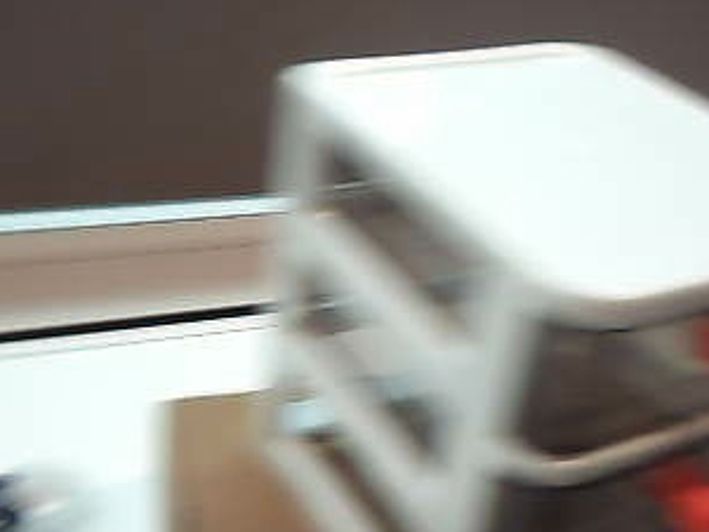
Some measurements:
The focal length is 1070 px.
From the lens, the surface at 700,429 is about 31.1 centimetres away.
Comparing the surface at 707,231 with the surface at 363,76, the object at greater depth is the surface at 363,76.
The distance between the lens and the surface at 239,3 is 70.9 centimetres.
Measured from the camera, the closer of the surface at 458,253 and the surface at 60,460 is the surface at 458,253.
